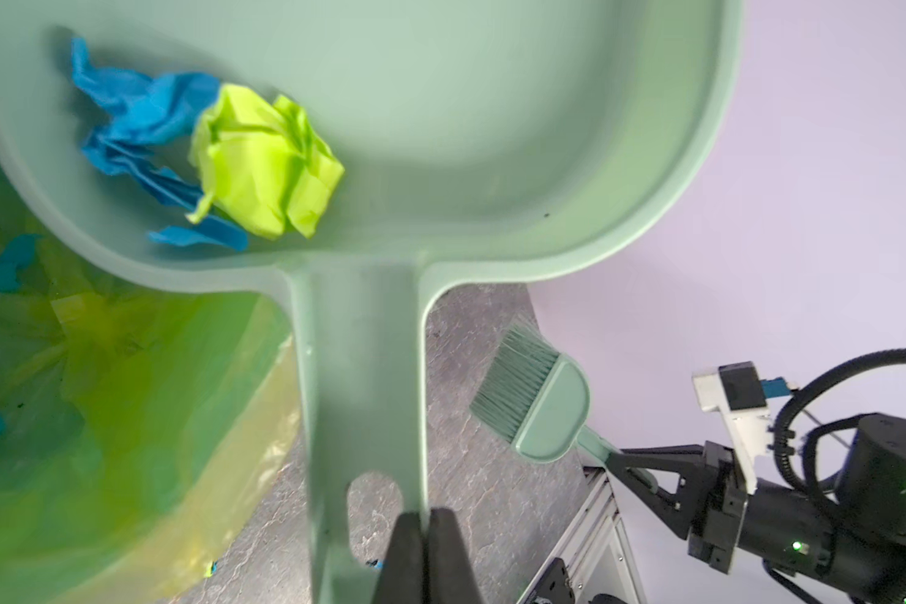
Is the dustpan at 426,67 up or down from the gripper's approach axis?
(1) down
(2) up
(2) up
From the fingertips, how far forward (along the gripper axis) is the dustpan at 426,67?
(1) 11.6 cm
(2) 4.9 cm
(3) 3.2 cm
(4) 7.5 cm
(2) 4.9 cm
